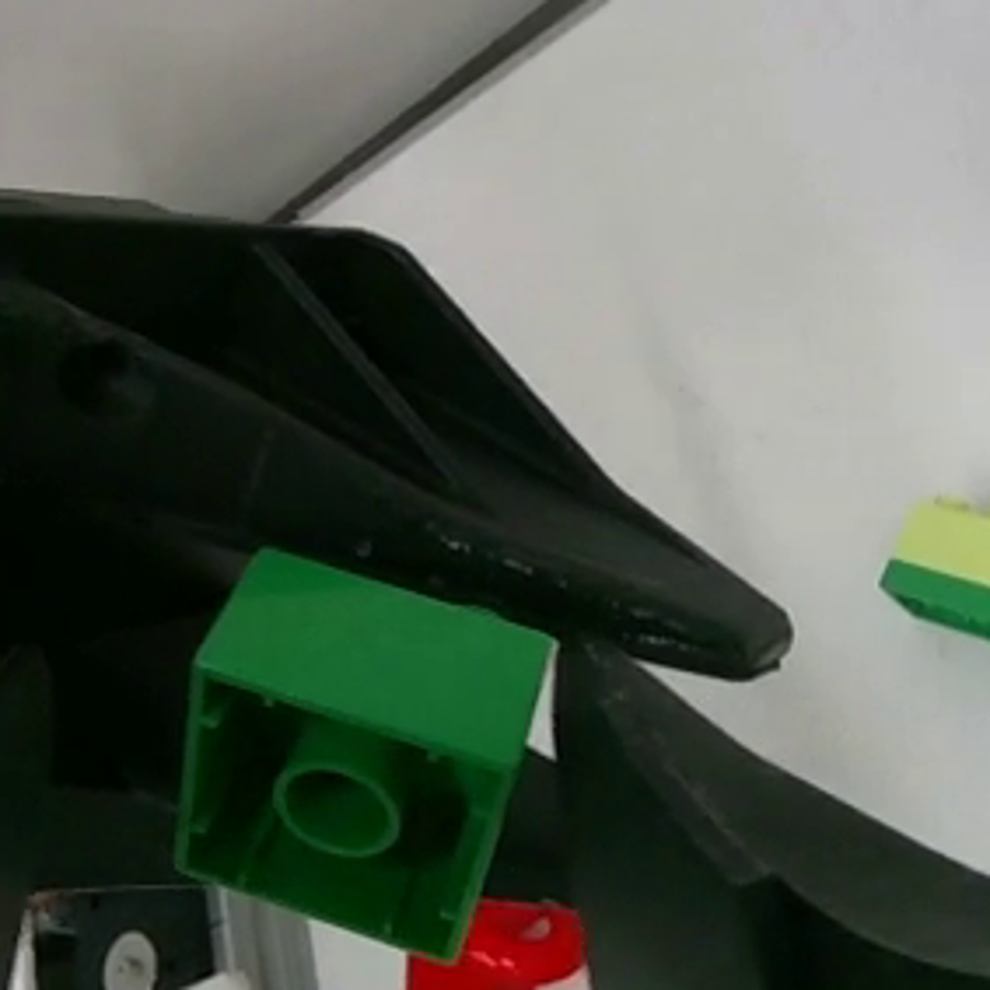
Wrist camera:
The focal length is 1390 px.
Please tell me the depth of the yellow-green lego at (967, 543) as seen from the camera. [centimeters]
39.0 cm.
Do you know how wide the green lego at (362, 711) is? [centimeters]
3.1 cm.
